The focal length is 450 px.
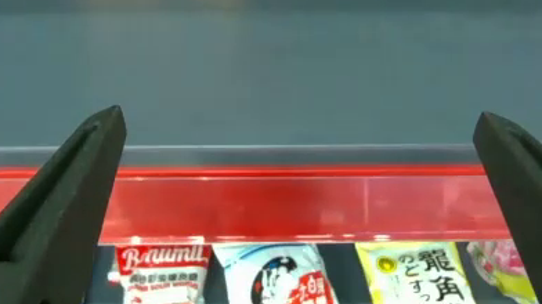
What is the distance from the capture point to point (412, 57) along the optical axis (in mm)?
245

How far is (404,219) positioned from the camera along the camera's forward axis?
0.675ft

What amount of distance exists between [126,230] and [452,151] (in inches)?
5.91

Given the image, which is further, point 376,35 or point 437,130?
point 376,35

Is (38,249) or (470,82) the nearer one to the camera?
(38,249)

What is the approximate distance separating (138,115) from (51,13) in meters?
0.119

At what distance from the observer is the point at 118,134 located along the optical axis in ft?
0.409

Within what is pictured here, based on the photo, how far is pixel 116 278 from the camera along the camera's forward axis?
0.561m

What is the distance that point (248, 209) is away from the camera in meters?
0.203

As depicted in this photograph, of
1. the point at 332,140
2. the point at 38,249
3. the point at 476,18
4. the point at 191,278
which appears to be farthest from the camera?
the point at 191,278

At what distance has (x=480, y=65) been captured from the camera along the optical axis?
0.788 feet

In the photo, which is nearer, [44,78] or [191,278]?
[44,78]

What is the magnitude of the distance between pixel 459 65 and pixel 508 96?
0.030 meters

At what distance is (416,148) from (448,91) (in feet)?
0.155

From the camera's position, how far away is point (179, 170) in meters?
0.197

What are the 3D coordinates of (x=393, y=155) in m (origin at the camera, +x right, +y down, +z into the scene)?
(0.054, 0.002, 0.199)

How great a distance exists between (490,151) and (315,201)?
0.091 metres

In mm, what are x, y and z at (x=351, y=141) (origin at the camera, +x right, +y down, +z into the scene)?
(36, -5, 201)

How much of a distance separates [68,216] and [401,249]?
54.7 cm

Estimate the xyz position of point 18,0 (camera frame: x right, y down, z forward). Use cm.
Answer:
(-16.3, -9.8, 28.8)

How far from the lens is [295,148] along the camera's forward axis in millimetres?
198

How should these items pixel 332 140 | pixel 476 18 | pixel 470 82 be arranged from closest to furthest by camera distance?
1. pixel 332 140
2. pixel 470 82
3. pixel 476 18

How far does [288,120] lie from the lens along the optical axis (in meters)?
0.210
